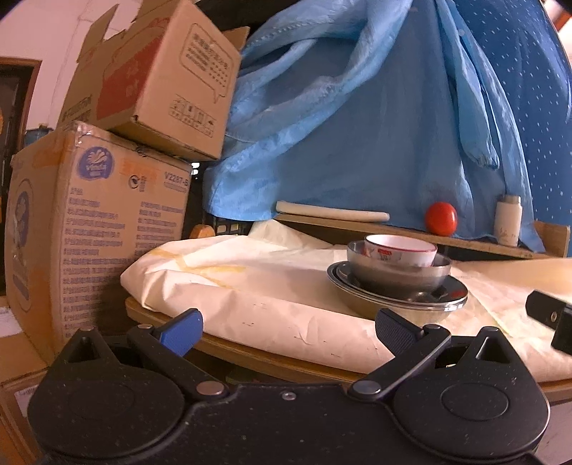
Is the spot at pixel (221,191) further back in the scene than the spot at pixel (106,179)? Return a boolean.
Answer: true
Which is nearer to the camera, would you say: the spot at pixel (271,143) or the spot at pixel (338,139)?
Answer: The spot at pixel (271,143), by the look of it.
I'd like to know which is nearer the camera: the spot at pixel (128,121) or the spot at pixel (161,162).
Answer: Should be the spot at pixel (128,121).
